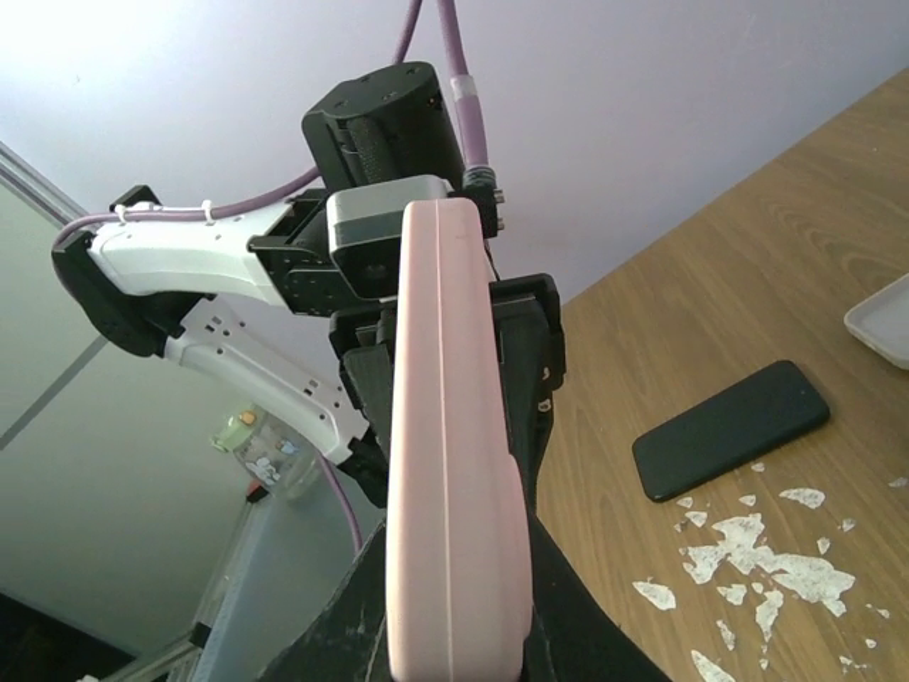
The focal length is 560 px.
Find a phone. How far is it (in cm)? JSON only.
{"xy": [774, 405], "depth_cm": 41.7}
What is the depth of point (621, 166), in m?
0.71
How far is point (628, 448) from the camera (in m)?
0.50
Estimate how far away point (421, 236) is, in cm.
8.3
